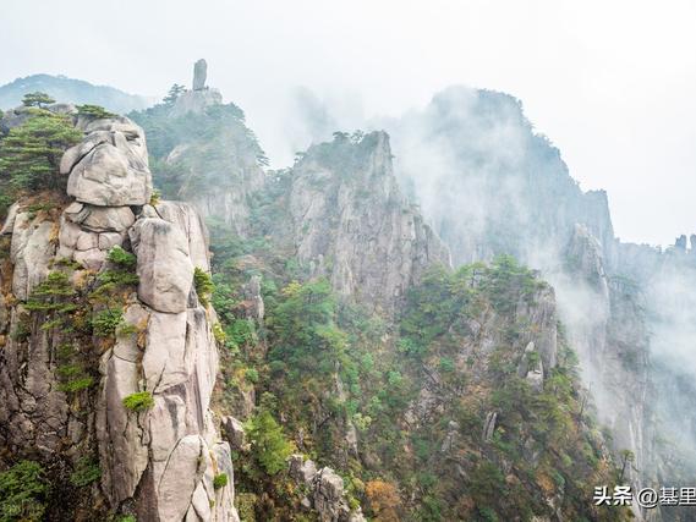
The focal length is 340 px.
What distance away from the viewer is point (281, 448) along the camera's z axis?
1876 centimetres

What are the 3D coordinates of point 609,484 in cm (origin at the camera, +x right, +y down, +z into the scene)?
(2101, 1795, 2665)

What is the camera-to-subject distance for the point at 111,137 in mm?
16237

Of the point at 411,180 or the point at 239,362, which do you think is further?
the point at 411,180

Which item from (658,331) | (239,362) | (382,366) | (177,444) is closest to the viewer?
(177,444)

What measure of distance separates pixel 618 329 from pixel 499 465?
30232mm

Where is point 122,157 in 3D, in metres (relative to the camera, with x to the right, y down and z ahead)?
(-9.81, -4.55, 15.43)

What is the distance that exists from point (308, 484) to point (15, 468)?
12896mm

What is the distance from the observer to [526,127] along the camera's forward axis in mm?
71269

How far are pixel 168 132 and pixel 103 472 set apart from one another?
4784cm

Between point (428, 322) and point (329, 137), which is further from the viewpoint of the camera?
point (329, 137)

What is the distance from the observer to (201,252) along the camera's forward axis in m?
18.6

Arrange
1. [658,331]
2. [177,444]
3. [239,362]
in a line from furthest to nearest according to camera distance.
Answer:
[658,331], [239,362], [177,444]

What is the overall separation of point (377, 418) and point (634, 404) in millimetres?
34050

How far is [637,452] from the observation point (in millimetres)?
37097

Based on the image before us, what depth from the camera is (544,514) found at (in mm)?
24689

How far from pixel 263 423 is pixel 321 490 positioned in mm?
4929

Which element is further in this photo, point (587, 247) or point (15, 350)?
point (587, 247)

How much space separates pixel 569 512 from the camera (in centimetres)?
2498

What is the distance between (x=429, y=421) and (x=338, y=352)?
11.0 m

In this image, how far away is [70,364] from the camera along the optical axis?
41.6 ft

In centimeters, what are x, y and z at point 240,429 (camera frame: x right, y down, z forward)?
(-570, 898, 1852)

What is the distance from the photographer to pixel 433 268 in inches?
1617
